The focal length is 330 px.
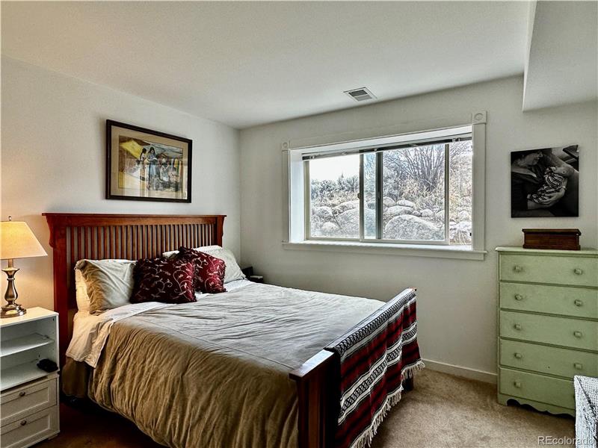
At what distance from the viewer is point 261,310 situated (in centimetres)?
239

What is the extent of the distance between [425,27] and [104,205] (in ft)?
9.05

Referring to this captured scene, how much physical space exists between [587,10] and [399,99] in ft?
5.89

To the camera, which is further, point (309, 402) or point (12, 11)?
point (12, 11)

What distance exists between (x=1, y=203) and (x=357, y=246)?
2843mm

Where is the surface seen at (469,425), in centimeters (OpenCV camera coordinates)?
(111, 131, 215)

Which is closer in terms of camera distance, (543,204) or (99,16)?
(99,16)

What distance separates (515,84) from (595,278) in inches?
60.4

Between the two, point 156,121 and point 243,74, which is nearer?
point 243,74

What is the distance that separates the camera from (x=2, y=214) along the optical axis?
225 centimetres

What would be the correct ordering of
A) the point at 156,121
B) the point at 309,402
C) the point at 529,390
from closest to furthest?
1. the point at 309,402
2. the point at 529,390
3. the point at 156,121

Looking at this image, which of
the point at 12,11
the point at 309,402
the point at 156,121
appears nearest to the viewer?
the point at 309,402

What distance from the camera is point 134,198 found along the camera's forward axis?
304cm

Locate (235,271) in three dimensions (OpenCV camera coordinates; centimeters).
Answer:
(-66, 49, 345)

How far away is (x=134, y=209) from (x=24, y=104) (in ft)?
3.62

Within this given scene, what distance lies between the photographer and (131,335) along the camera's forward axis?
2035mm

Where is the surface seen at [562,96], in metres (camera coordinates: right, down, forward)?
(1.83, -0.88, 2.30)

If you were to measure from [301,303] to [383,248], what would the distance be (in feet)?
3.49

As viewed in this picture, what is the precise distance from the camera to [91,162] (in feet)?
9.02

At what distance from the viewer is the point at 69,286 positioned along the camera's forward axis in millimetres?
2527

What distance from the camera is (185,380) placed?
1.69m

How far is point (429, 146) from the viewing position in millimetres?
3201

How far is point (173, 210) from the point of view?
3.40 m
